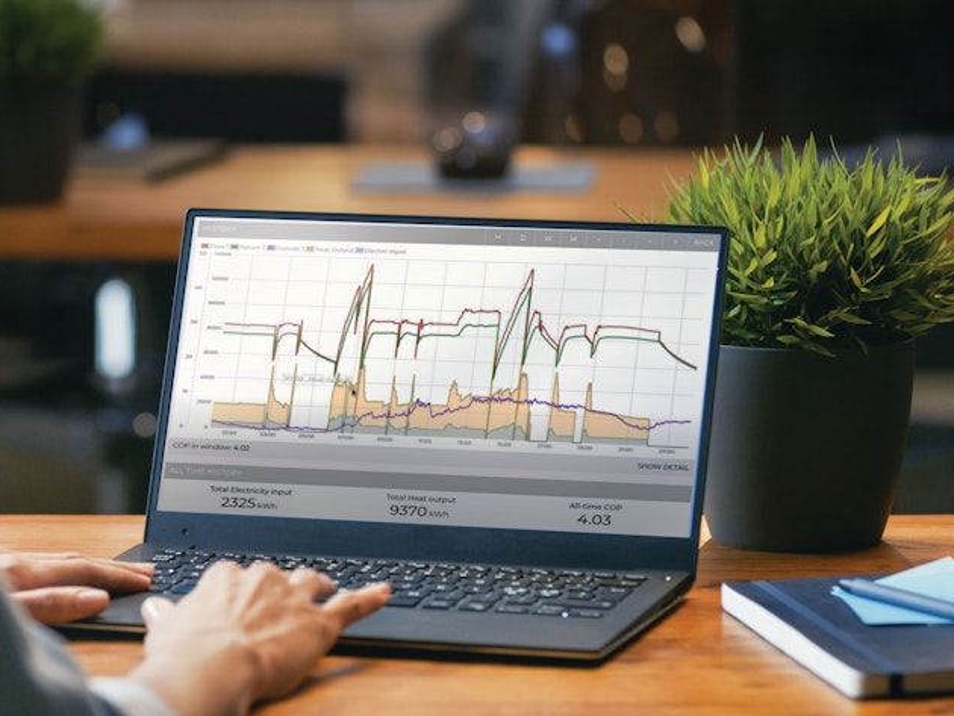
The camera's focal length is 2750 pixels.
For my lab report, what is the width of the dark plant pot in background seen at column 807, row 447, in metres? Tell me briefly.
Maybe 0.15 metres.

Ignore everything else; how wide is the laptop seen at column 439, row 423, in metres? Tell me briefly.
Somewhere near 0.31 metres.

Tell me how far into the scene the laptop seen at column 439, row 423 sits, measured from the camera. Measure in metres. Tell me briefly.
Roughly 1.56 metres.

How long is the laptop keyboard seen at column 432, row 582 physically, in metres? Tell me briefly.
Somewhere around 0.26 metres.

